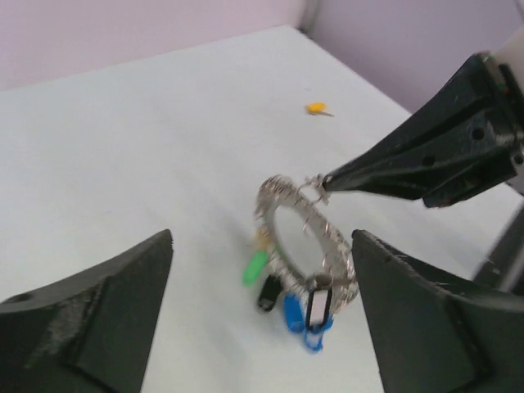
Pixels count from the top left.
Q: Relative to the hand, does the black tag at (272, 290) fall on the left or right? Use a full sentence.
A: Measured against the claw, the black tag at (272, 290) lies right.
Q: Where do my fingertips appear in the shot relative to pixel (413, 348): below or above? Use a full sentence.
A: In the shot, the fingertips are above pixel (413, 348).
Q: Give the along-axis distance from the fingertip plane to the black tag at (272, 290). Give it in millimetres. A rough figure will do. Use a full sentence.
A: Ignoring sideways offset, the black tag at (272, 290) is ahead of the fingertips along the tool axis by 86 millimeters.
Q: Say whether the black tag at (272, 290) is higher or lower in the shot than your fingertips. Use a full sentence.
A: The black tag at (272, 290) is lower in the shot.
